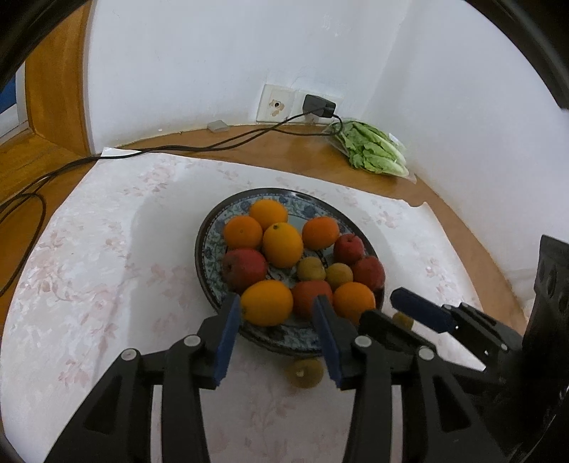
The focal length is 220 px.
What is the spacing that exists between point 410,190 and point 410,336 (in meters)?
0.452

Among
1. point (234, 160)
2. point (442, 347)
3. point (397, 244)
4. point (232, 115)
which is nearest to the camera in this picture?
point (442, 347)

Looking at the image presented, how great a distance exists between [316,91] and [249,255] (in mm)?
489

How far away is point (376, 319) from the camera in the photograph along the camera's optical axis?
4.61 inches

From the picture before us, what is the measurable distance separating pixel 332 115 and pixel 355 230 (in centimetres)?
34.0

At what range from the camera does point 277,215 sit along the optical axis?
19.0 cm

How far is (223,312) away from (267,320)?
4.4cm

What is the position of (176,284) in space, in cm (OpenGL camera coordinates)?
(-7.7, -3.1, -15.6)

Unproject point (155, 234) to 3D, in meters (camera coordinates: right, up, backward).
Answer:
(-0.110, 0.009, -0.179)

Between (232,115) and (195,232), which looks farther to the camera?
(232,115)

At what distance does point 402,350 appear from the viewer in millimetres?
94

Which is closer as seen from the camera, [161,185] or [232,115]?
[161,185]

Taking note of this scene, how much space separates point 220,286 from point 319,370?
9.2 centimetres

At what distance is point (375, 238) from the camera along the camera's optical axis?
10.26 inches

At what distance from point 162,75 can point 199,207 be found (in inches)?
9.46

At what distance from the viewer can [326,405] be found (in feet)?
0.409

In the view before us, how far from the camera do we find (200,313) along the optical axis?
14.7 cm

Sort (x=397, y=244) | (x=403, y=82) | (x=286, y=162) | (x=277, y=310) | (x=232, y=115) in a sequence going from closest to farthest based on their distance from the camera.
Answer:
(x=277, y=310) → (x=397, y=244) → (x=286, y=162) → (x=232, y=115) → (x=403, y=82)

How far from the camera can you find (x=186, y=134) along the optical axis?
327mm

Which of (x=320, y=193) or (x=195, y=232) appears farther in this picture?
(x=320, y=193)

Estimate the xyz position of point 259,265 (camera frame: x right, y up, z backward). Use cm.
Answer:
(-1.1, -1.5, -15.1)

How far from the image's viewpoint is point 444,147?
17.32 inches

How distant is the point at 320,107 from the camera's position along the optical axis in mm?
407
